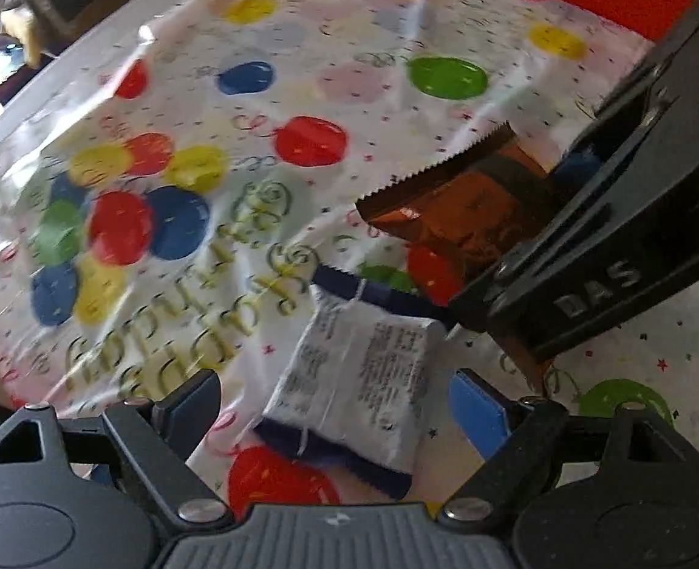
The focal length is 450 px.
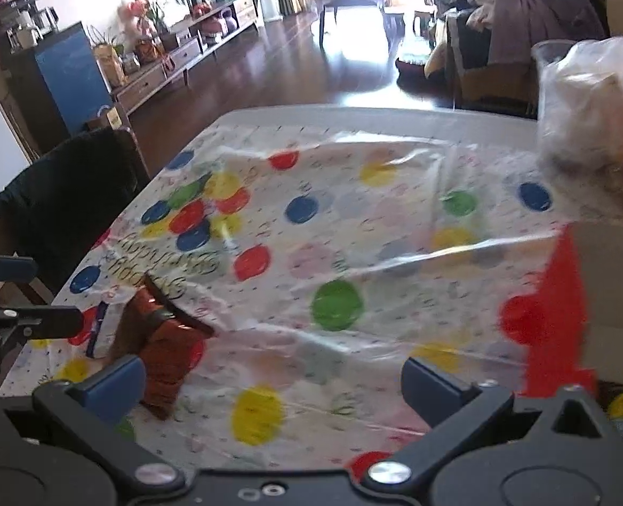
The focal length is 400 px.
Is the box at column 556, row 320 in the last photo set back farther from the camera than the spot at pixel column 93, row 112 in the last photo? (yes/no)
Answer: no
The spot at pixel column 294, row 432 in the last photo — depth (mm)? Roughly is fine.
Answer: 275 mm
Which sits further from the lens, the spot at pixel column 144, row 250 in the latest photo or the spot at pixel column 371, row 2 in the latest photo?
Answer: the spot at pixel column 371, row 2 in the latest photo
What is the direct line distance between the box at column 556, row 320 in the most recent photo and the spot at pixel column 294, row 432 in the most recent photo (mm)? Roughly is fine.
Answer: 205 mm
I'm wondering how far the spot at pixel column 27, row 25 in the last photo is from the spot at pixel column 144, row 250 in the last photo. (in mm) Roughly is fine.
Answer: 2182 mm
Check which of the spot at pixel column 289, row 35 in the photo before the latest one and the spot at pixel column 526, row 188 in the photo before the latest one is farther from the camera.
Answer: the spot at pixel column 289, row 35 in the photo before the latest one
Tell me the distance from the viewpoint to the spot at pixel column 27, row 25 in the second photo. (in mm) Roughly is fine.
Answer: 1536 mm
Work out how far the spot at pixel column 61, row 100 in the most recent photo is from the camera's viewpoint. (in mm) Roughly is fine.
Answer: 1777 mm
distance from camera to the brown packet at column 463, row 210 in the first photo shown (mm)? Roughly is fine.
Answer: 160 mm
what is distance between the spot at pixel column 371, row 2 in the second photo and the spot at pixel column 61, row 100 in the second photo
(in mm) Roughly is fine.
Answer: 2545 mm
